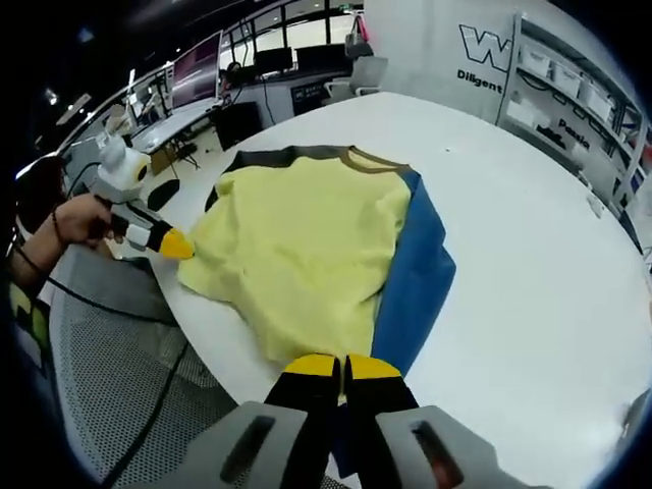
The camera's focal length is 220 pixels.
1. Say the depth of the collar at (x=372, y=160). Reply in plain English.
Relative to the camera, the collar at (x=372, y=160) sits at a depth of 373 millimetres.
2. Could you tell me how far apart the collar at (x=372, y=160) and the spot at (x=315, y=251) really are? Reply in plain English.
Taking depth into account, the collar at (x=372, y=160) and the spot at (x=315, y=251) are 237 millimetres apart.
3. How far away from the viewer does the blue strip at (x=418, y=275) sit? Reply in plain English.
The camera sees the blue strip at (x=418, y=275) at a depth of 217 millimetres.
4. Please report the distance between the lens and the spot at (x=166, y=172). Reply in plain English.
The range from the camera to the spot at (x=166, y=172) is 2218 millimetres.
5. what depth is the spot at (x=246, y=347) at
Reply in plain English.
From the look of it, the spot at (x=246, y=347) is 188 millimetres from the camera.
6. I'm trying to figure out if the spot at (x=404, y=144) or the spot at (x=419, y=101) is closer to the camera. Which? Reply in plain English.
Between the spot at (x=404, y=144) and the spot at (x=419, y=101), the one that comes first in depth is the spot at (x=404, y=144).
